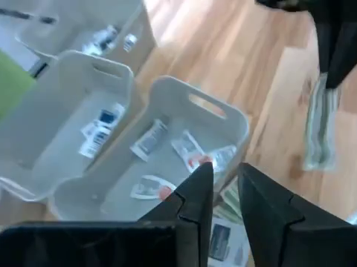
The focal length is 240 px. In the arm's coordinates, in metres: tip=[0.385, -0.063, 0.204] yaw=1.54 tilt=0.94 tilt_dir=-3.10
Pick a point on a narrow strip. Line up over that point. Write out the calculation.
Narrow strip: at (320, 130)
Spot straight below the gripper: (229, 246)
Offset right in the picture ~ 0.087 m
Offset up in the picture ~ 0.077 m
Picture right, in the arm's axes = (cos(yaw), sin(yaw)) = (cos(1.54), sin(1.54)) = (0.031, 1.000)
Picture up, in the arm's axes = (-sin(yaw), cos(yaw)) = (-1.000, 0.031)
Move = offset right * picture right + offset up * picture up = 0.087 * (0.031, 1.000) + 0.077 * (-1.000, 0.031) = (-0.074, 0.089) m
Goal = tip + move = (0.385, -0.063) + (-0.074, 0.089) = (0.311, 0.026) m
Distance to move = sqrt((-0.074)**2 + 0.089**2) = 0.116 m
Lined up already (within 0.02 m)? 0.116 >= 0.02, so no
